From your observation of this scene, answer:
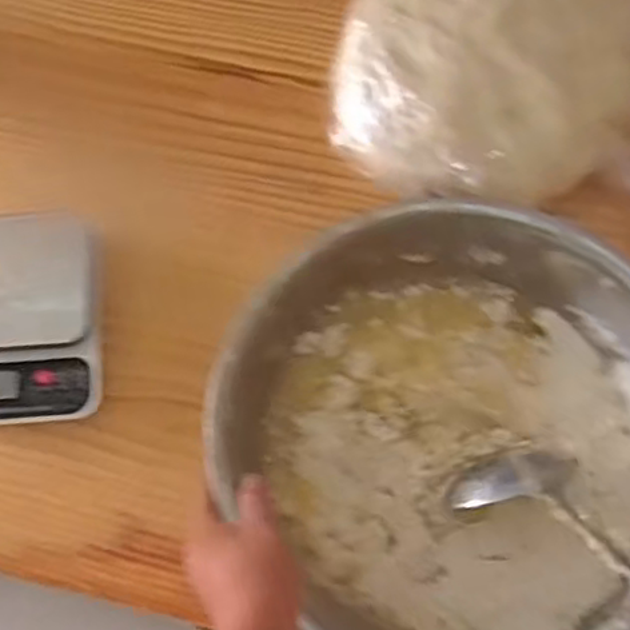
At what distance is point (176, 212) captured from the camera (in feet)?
2.338

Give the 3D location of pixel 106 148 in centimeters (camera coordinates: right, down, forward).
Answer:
(-19.0, -15.1, 72.8)

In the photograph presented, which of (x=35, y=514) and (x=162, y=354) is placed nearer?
(x=35, y=514)

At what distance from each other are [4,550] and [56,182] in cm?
31.5

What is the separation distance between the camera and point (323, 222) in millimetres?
701

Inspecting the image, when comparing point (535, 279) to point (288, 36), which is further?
point (288, 36)

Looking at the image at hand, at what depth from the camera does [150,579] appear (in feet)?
1.926

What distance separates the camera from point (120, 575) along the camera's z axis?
0.587m

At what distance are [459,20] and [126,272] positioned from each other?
36.2 cm

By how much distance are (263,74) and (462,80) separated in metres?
0.192

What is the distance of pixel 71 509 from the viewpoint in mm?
607

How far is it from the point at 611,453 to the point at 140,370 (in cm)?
35.7

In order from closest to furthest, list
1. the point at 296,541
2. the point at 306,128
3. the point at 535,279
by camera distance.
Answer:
the point at 296,541, the point at 535,279, the point at 306,128

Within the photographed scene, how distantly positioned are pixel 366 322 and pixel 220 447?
0.168 m

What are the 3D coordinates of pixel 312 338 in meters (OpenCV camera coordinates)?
(-0.003, 0.017, 0.639)

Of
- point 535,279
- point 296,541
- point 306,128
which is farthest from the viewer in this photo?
point 306,128

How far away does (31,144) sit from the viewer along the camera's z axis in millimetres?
723

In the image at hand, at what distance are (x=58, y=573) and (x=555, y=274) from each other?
42.2 cm

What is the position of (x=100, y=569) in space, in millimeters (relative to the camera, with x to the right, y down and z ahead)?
(-154, 181, 588)

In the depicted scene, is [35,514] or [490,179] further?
[490,179]

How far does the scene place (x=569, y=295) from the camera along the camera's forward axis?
25.52 inches

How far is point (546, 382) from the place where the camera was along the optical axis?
650mm

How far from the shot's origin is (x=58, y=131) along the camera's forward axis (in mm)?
730
